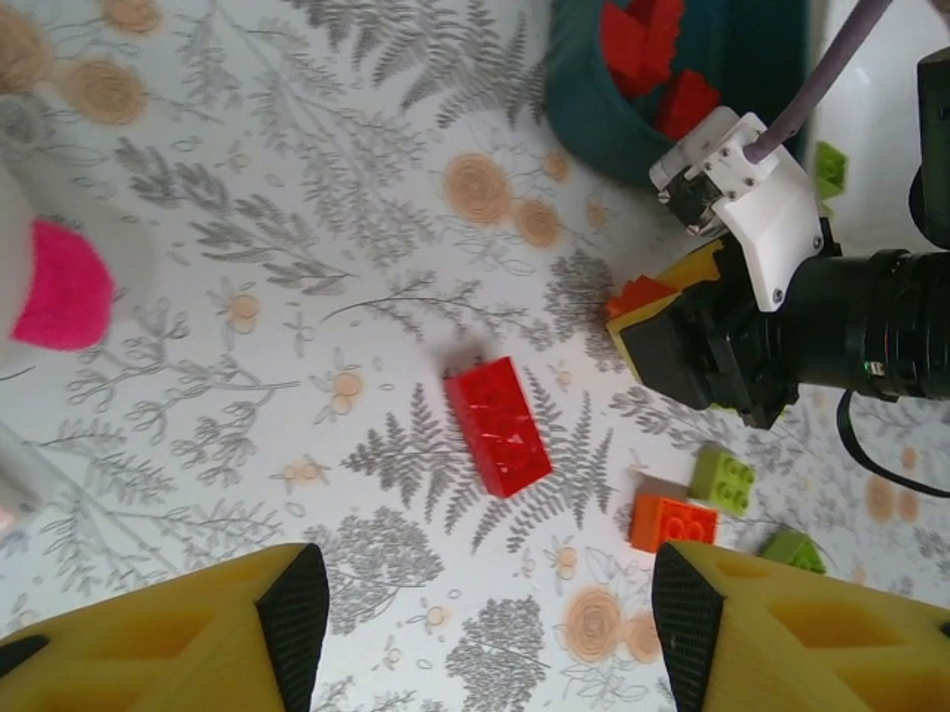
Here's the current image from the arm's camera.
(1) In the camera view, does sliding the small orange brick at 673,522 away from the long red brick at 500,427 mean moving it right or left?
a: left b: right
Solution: b
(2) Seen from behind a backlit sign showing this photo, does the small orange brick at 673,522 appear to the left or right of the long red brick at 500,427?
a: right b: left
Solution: b
